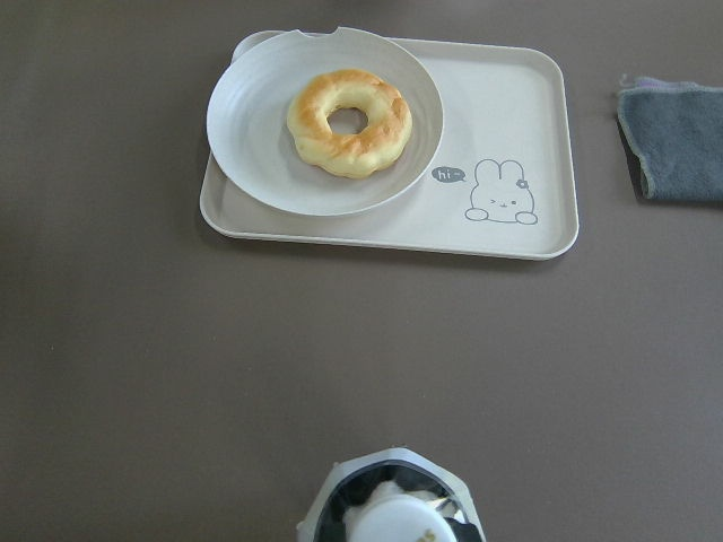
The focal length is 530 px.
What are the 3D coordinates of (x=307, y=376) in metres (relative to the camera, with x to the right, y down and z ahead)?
(-0.039, 0.074, 0.379)

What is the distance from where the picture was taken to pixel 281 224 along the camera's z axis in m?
0.424

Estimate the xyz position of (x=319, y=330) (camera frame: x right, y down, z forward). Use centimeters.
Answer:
(-3.2, 4.2, 39.3)

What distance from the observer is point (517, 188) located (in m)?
0.445

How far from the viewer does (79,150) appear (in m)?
0.452

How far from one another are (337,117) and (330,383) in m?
0.230

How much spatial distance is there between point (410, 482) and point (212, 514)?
7.91 inches

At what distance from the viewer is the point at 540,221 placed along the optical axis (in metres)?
0.432

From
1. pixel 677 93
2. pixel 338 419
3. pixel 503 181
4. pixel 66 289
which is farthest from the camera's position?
pixel 677 93

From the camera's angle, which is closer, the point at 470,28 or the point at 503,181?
the point at 503,181

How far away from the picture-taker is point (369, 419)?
367mm

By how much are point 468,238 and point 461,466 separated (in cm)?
17.4

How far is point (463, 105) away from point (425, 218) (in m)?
0.125

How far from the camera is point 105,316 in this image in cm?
39.3

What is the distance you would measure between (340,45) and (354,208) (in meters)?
0.168

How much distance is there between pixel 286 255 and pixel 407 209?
0.106 meters

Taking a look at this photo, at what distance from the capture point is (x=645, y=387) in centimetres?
38.1

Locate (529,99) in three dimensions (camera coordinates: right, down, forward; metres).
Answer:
(0.154, -0.160, 0.483)

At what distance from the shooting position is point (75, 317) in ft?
1.287

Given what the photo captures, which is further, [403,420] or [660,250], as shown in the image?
[660,250]

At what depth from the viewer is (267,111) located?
0.466 meters

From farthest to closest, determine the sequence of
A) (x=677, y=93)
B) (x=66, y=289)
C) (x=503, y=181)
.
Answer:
(x=677, y=93) → (x=503, y=181) → (x=66, y=289)
